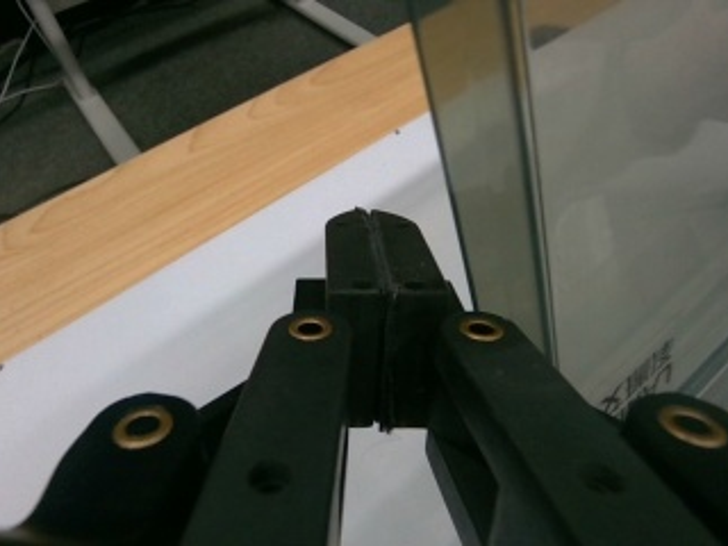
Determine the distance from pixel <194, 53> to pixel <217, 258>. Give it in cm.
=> 154.8cm
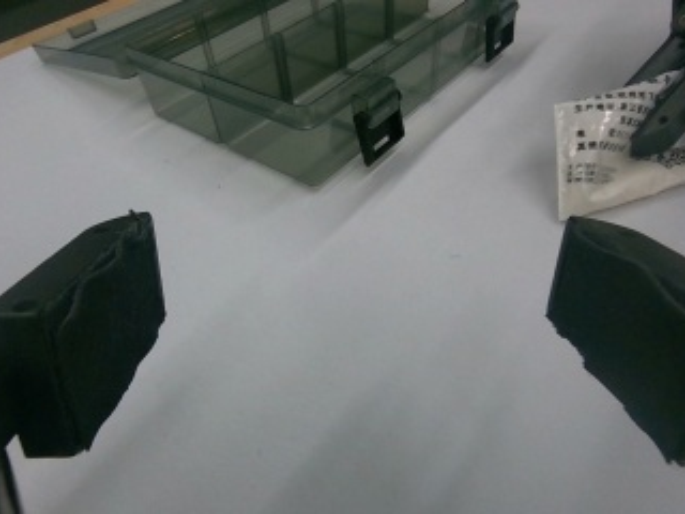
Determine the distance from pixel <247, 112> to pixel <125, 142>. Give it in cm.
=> 9.0cm
